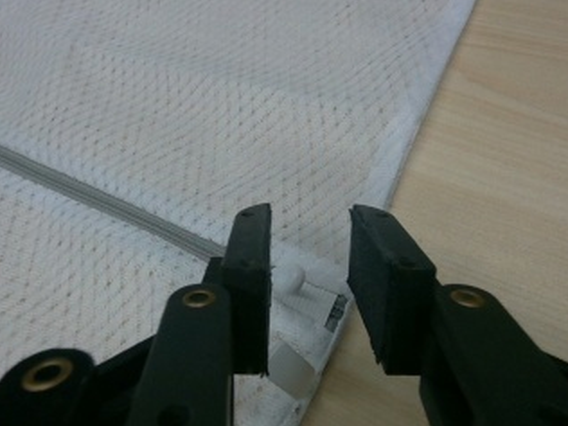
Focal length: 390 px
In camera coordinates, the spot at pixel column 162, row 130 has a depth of 19.0 centimetres.
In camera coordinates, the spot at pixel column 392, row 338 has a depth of 7.7 centimetres.
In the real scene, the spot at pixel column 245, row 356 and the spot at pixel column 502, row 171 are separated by 12.9 centimetres, point to point.
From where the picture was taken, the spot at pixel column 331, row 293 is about 14.1 centimetres away.
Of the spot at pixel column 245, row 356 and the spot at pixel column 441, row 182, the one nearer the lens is the spot at pixel column 245, row 356.
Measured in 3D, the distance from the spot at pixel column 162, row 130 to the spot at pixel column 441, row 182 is 13.0 centimetres.
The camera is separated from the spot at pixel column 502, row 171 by 15.4 centimetres.
